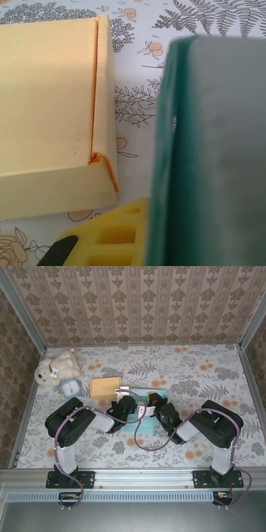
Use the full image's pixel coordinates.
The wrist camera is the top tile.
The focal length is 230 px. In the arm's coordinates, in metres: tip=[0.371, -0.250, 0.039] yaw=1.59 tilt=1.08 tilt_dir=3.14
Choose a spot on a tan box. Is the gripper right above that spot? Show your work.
Tan box: at (30, 103)
Spot straight below the gripper: (157, 223)
Error right in the picture ~ -0.057 m
Error up in the picture ~ 0.040 m
Picture right, in the arm's axes = (cos(yaw), sin(yaw)) = (cos(1.59), sin(1.59)) = (-0.019, 1.000)
Picture up, in the arm's axes = (-sin(yaw), cos(yaw)) = (-1.000, -0.019)
Move = error right * picture right + error up * picture up = -0.057 * (-0.019, 1.000) + 0.040 * (-1.000, -0.019) = (-0.039, -0.058) m
Target = tip + move = (0.371, -0.250) + (-0.039, -0.058) = (0.332, -0.308) m
Distance to move = sqrt((-0.039)**2 + (-0.058)**2) = 0.070 m
Lined up (within 0.02 m)? 0.070 >= 0.02, so no
